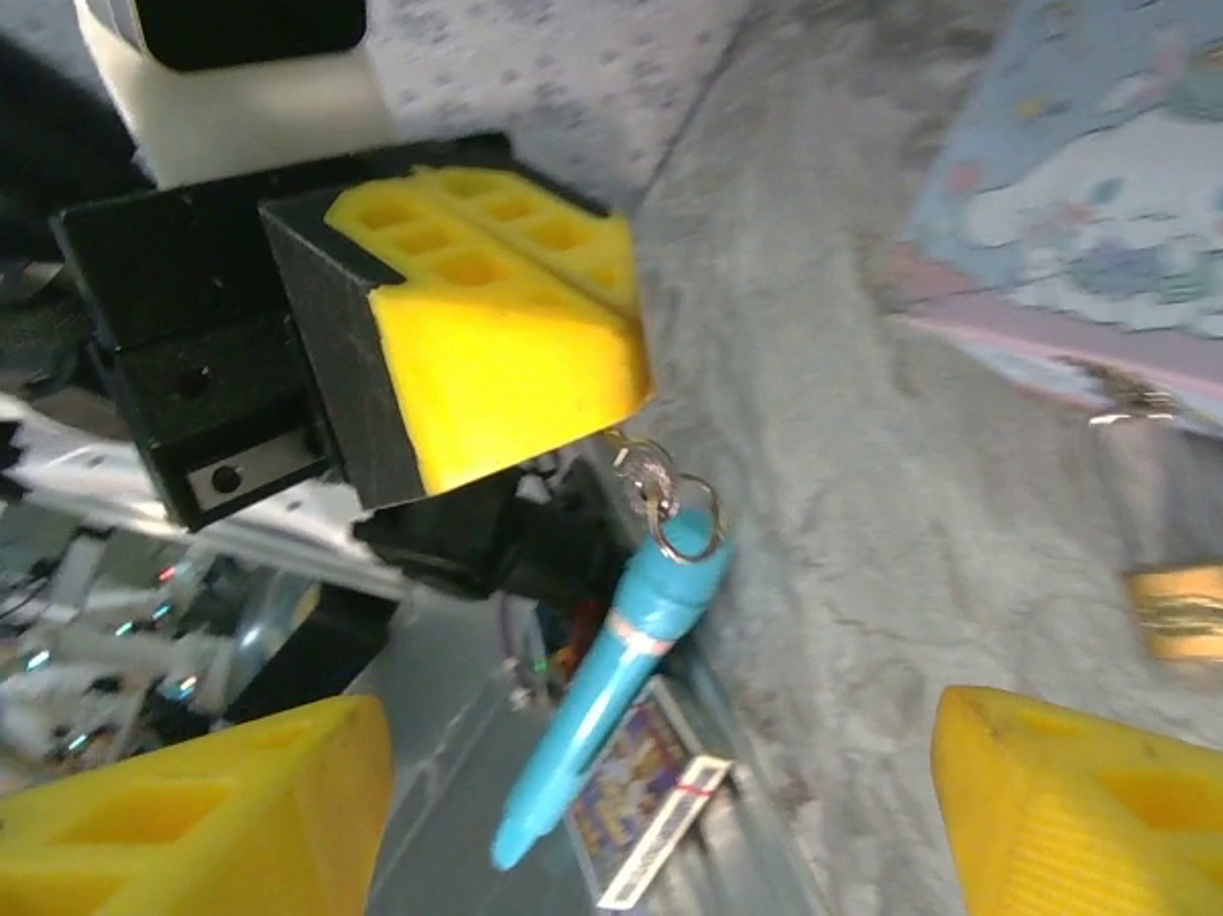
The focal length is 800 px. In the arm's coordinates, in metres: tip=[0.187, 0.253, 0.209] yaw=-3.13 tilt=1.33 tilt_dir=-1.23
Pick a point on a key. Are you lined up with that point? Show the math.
Key: pixel (648, 473)
Going straight down, the gripper lands: right of the picture
Error right in the picture: about -0.008 m
Error up in the picture: about 0.046 m
Picture right, in the arm's axes = (cos(yaw), sin(yaw)) = (cos(-3.13), sin(-3.13)) = (-1.000, -0.012)
Picture up, in the arm's axes = (-sin(yaw), cos(yaw)) = (0.012, -1.000)
Move = error right * picture right + error up * picture up = -0.008 * (-1.000, -0.012) + 0.046 * (0.012, -1.000) = (0.009, -0.046) m
Target = tip + move = (0.187, 0.253) + (0.009, -0.046) = (0.196, 0.207) m
Length of the move = sqrt(0.009^2 + (-0.046)^2) = 0.047 m
Lined up (within 0.02 m)? 0.047 >= 0.02, so no
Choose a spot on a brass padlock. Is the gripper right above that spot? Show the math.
Brass padlock: pixel (1189, 613)
Going straight down, the gripper lands: right of the picture
Error right in the picture: about 0.008 m (as if seen from straight overhead; perspective puts the point's pixel left of the landing spot)
Error up in the picture: about 0.067 m
Picture right, in the arm's axes = (cos(yaw), sin(yaw)) = (cos(-3.13), sin(-3.13)) = (-1.000, -0.012)
Picture up, in the arm's axes = (-sin(yaw), cos(yaw)) = (0.012, -1.000)
Move = error right * picture right + error up * picture up = 0.008 * (-1.000, -0.012) + 0.067 * (0.012, -1.000) = (-0.007, -0.067) m
Target = tip + move = (0.187, 0.253) + (-0.007, -0.067) = (0.180, 0.186) m
Length of the move = sqrt((-0.007)^2 + (-0.067)^2) = 0.067 m
Lined up (within 0.02 m)? 0.067 >= 0.02, so no
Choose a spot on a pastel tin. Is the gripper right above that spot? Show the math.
Pastel tin: pixel (1140, 204)
Going straight down, the gripper lands: right of the picture
Error right in the picture: about 0.060 m (as if seen from straight overhead; perspective puts the point's pixel left of the landing spot)
Error up in the picture: about 0.142 m
Picture right, in the arm's axes = (cos(yaw), sin(yaw)) = (cos(-3.13), sin(-3.13)) = (-1.000, -0.012)
Picture up, in the arm's axes = (-sin(yaw), cos(yaw)) = (0.012, -1.000)
Move = error right * picture right + error up * picture up = 0.060 * (-1.000, -0.012) + 0.142 * (0.012, -1.000) = (-0.058, -0.143) m
Target = tip + move = (0.187, 0.253) + (-0.058, -0.143) = (0.129, 0.110) m
Length of the move = sqrt((-0.058)^2 + (-0.143)^2) = 0.154 m
Lined up (within 0.02 m)? 0.154 >= 0.02, so no
